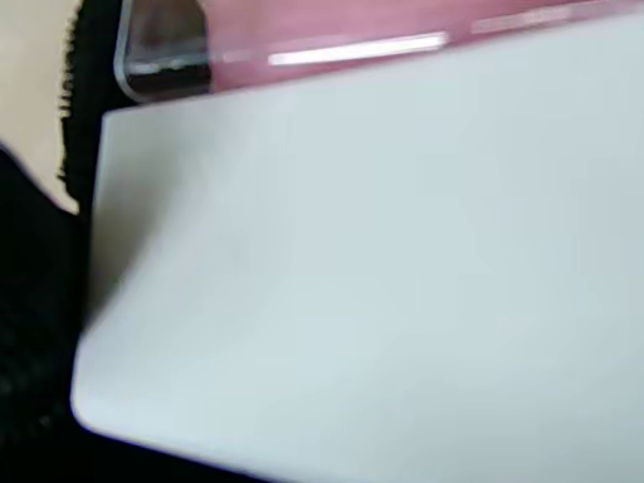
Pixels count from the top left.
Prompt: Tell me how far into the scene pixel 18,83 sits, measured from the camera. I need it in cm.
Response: 49.6 cm

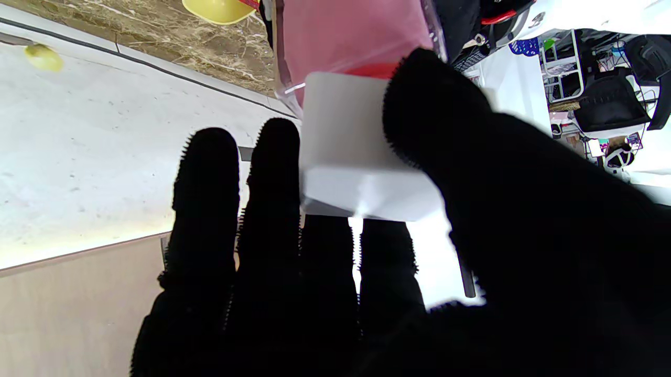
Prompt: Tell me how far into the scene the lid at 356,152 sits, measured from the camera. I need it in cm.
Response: 7.7 cm

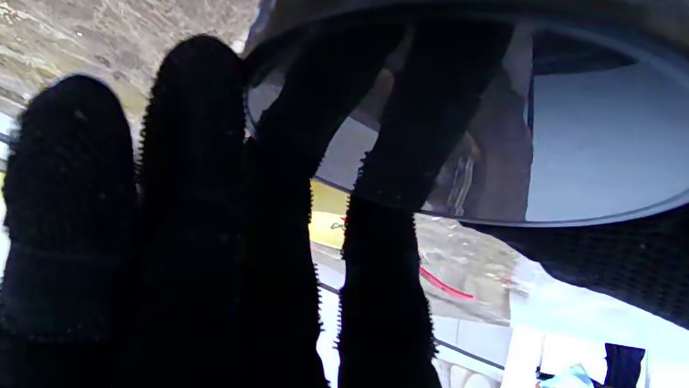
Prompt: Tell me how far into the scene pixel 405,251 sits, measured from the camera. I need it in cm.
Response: 12.8 cm

